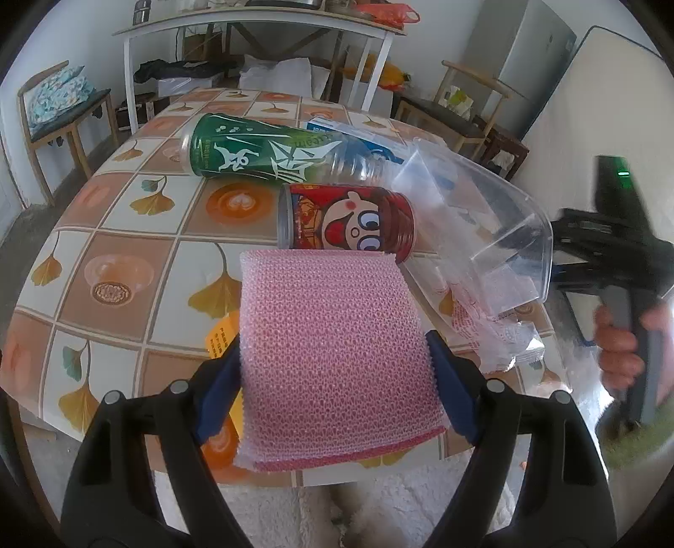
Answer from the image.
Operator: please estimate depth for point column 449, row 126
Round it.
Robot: Around 97 centimeters
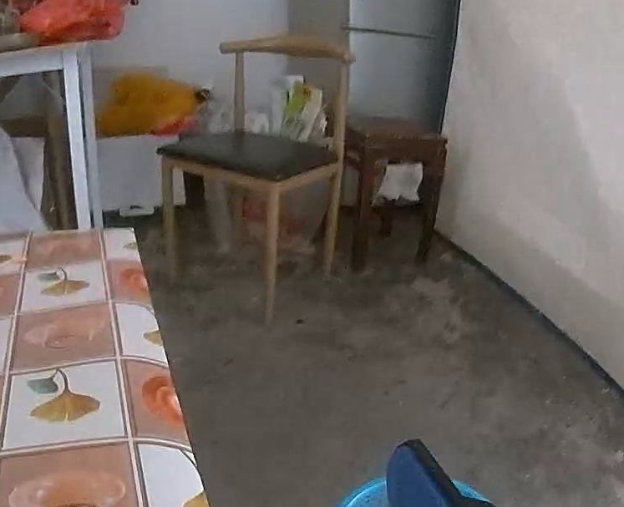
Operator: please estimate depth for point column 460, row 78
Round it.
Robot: Around 183 centimeters
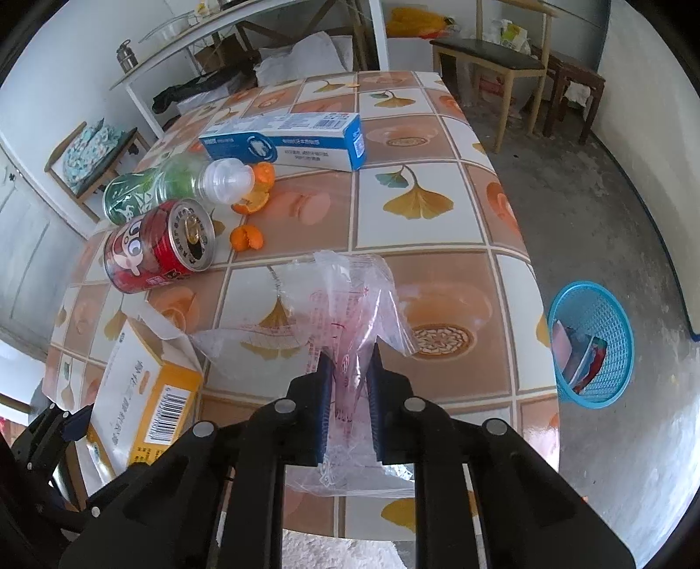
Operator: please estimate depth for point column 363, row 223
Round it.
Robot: Around 19 centimeters
